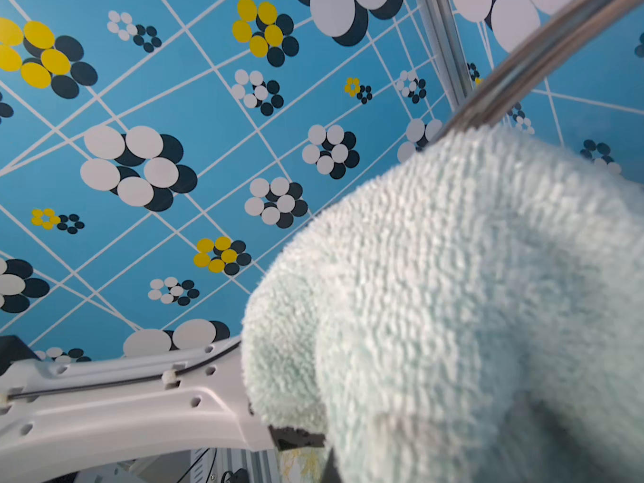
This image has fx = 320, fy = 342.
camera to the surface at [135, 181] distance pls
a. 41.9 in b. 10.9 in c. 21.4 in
c
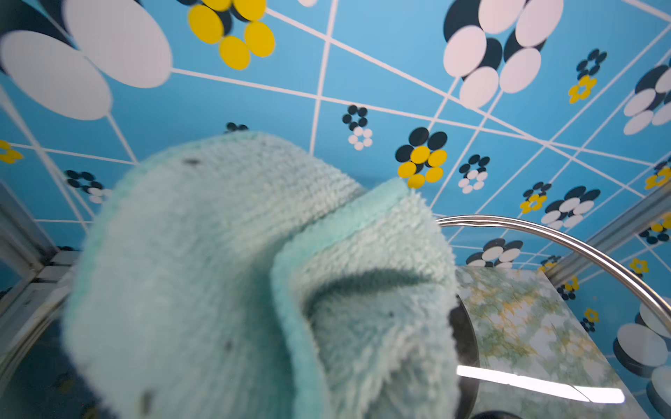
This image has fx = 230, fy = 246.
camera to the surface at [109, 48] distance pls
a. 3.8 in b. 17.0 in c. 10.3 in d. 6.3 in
c
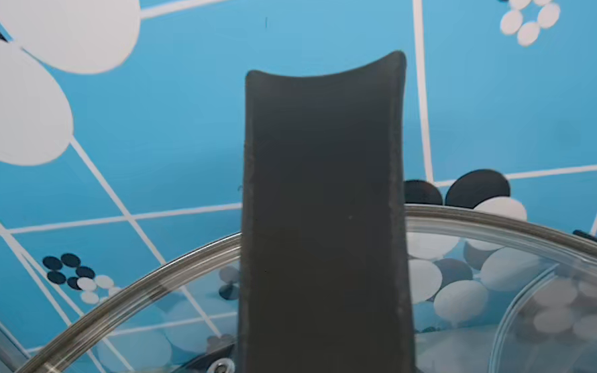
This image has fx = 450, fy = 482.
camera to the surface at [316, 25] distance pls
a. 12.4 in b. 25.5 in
a
